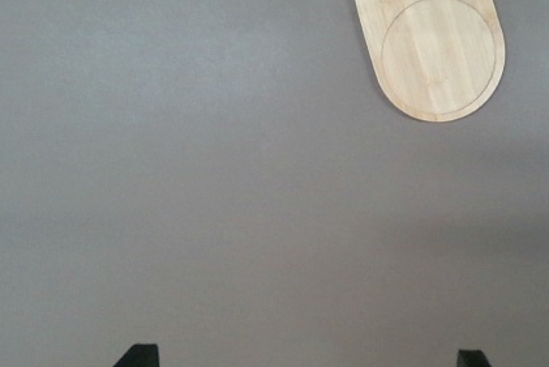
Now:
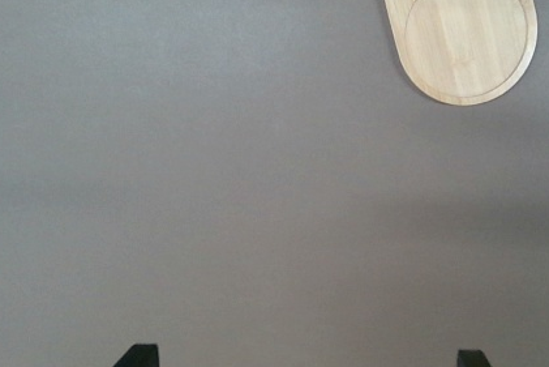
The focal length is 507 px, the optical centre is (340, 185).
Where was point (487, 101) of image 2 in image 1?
[461, 117]
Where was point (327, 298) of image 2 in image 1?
[317, 311]
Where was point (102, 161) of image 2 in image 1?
[99, 184]
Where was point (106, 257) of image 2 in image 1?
[103, 277]
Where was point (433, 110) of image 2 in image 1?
[411, 127]
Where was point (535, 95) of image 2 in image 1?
[506, 111]
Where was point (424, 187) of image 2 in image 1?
[406, 201]
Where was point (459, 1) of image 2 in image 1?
[431, 26]
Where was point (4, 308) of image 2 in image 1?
[5, 330]
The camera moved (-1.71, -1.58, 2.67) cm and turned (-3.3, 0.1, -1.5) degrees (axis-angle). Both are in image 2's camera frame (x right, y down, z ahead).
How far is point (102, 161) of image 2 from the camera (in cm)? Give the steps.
In image 1: (99, 184)
Lens distortion: small
Corrected for the turn = (99, 184) rotated by (3.3, -0.1, 1.5) degrees = (98, 148)
Disparity in y = 148 − 161 = -13 px
Pixels from centre = 148 − 185 = -37 px
Depth = (focal length × move down − pixels from centre × move ahead) ÷ disparity = (507 × (-1.58) − (-37) × 2.67) ÷ (-13) = (-801.06 − (-98.79)) ÷ (-13) = -702.27 ÷ (-13) = 54.0 cm
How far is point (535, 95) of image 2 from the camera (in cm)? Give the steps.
In image 1: (506, 111)
Lens distortion: small
Corrected for the turn = (506, 111) rotated by (3.3, -0.1, 1.5) degrees = (509, 85)
Disparity in x = 509 − 535 = -26 px
Pixels from centre = 509 − 340 = 169 px
Depth = (focal length × move right − pixels from centre × move ahead) ÷ disparity = (507 × (-1.71) − 169 × 2.67) ÷ (-26) = (-866.97 − 451.23) ÷ (-26) = -1318.2 ÷ (-26) = 50.7 cm
